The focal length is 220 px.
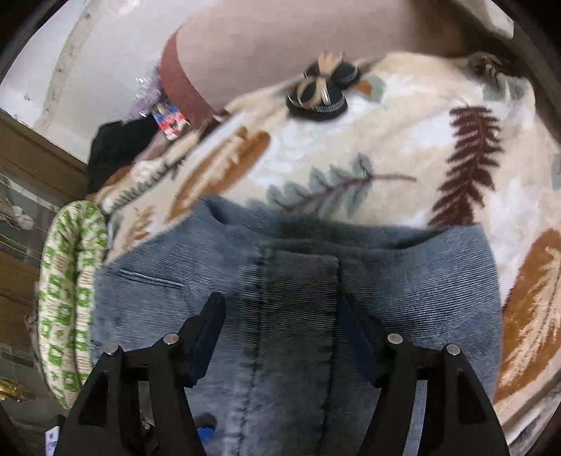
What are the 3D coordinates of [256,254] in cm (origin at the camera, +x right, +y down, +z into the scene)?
(-1.4, 0.9, 13.3)

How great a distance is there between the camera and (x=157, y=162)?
1.096 ft

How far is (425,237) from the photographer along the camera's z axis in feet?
0.389

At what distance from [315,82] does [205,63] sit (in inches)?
8.71

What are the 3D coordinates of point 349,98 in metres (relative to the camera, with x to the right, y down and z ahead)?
(0.076, -0.156, 0.189)

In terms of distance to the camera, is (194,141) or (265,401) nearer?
(265,401)

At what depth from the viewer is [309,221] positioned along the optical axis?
155 millimetres

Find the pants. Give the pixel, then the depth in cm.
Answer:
(298,287), 12.2 cm

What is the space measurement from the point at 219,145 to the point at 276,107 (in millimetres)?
92

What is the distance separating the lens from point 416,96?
0.152m

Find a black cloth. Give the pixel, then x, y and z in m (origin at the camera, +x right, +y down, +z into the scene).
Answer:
(112, 150), at (-0.417, -0.225, 0.378)

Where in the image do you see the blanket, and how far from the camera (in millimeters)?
[350, 147], 172 millimeters

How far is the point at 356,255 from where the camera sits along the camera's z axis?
0.125 metres

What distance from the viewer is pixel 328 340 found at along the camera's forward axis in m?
0.108

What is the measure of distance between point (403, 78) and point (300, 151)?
0.521ft

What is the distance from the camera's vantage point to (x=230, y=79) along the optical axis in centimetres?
27.2

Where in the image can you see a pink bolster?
(288,46)

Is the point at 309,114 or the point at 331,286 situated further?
the point at 309,114

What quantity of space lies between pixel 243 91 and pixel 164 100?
22.6cm

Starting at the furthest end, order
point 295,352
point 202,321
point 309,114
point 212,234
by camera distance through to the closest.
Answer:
point 309,114 → point 212,234 → point 295,352 → point 202,321

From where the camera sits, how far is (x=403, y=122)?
153 millimetres
